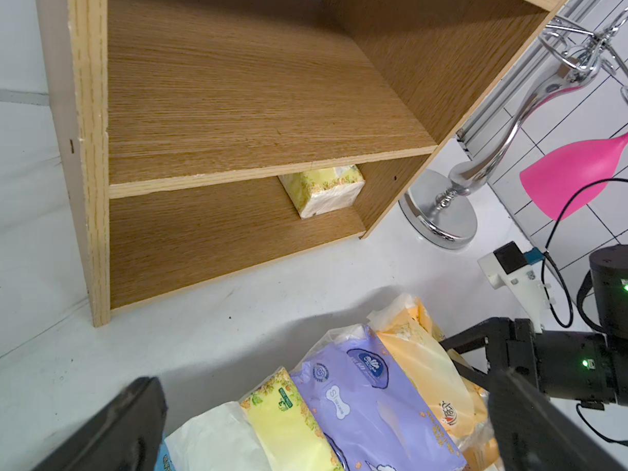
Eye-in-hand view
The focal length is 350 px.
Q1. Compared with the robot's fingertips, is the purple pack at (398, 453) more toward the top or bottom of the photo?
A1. bottom

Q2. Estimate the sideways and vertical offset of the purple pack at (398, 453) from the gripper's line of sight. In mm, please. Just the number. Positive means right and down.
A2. (+64, +206)

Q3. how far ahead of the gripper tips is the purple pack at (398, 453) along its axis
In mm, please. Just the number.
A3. 93

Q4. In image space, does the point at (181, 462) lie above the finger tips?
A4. no

